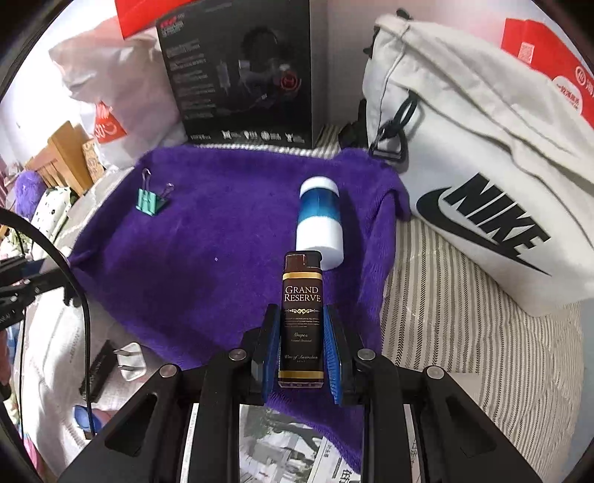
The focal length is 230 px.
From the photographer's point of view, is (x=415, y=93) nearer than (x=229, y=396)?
No

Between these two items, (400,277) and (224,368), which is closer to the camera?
(224,368)

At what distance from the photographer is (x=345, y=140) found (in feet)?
0.932

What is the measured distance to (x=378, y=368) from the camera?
2.68 inches

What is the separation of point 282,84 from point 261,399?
28.4 cm

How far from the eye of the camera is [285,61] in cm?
18.5

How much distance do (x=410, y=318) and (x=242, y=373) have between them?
141mm

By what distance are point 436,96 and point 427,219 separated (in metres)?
0.113

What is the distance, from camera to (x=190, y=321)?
0.533 ft

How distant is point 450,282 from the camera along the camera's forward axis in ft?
0.574

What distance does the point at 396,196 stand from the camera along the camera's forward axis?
0.604 feet

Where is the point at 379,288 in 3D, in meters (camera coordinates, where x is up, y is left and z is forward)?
(-0.023, -0.050, 0.140)

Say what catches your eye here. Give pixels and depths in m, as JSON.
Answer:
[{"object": "dark lighter", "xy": [302, 320], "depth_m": 0.115}]

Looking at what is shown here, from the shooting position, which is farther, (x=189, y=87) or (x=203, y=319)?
(x=189, y=87)

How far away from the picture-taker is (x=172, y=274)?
0.186 metres

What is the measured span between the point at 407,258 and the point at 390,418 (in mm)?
166

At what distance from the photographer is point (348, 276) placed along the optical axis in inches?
7.02

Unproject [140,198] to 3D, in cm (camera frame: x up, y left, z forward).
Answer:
(6.7, 20.2, 22.9)
